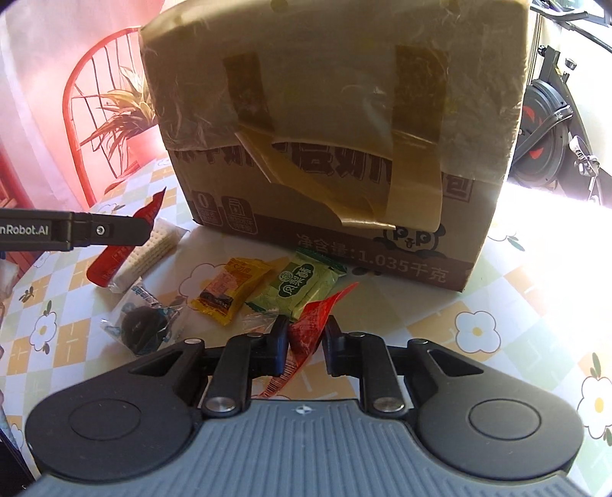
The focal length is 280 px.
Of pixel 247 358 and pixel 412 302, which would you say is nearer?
pixel 247 358

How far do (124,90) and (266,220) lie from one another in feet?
1.631

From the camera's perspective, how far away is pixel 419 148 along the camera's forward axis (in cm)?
14.1

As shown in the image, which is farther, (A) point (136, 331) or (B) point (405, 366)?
(A) point (136, 331)

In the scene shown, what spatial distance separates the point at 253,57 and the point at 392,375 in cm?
18.2

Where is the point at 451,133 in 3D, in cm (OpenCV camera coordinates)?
(8.0, -6.6, 13.0)

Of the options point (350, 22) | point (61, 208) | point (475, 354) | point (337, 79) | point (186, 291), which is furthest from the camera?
point (61, 208)

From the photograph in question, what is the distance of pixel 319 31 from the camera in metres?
0.119

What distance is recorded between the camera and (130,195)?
0.415 meters

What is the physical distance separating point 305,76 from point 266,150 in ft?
0.171

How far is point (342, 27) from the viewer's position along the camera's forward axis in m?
0.113

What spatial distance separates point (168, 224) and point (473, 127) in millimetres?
302

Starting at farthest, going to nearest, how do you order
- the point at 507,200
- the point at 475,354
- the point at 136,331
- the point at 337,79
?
the point at 507,200 > the point at 136,331 > the point at 475,354 > the point at 337,79

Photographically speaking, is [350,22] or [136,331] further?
[136,331]

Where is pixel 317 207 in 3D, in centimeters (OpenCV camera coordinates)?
(1.1, -3.5, 21.5)

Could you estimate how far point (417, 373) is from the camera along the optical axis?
0.076 meters

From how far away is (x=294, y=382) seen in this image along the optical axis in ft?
0.586

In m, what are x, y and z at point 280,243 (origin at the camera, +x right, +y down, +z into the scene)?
(-0.021, -0.010, 0.265)

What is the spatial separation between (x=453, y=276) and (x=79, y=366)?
33.9cm

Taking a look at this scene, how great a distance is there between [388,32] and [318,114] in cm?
6.7

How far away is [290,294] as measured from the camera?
213 millimetres

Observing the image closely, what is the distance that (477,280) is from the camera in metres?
0.214

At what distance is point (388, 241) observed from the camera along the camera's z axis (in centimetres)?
20.5
